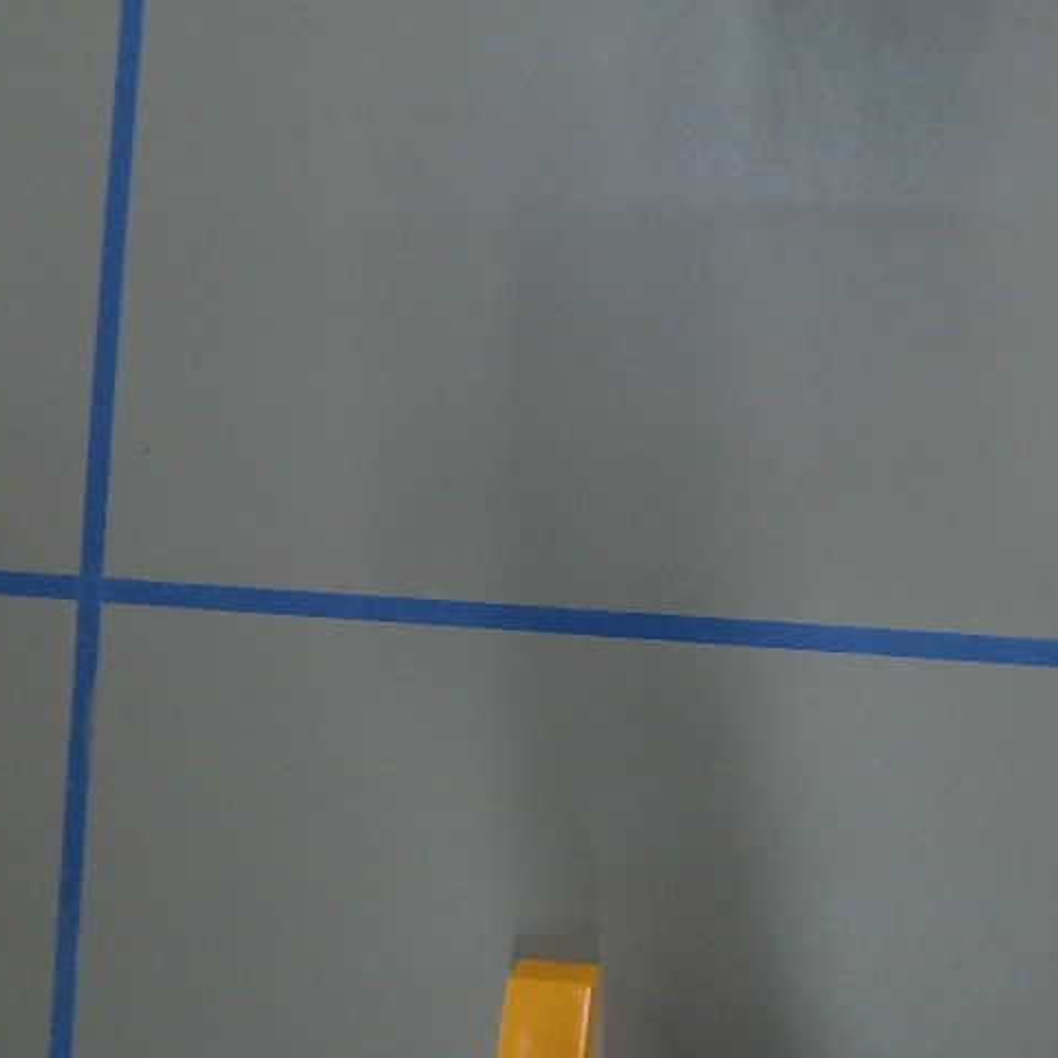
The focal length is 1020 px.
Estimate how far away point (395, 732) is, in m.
0.394
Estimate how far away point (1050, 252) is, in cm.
36.7
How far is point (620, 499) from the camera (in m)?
0.385
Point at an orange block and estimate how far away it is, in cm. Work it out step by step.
Location: (552, 997)
Opposite edges: (502, 1007), (595, 1011)
Size in pixels = √((595 - 502)² + (1011 - 1007)²) = 93 px
Actual size ≈ 3.3 cm
Distance from the camera = focal length × actual size / size in pixels = 1020 × 3.3 / 93 = 36.2 cm
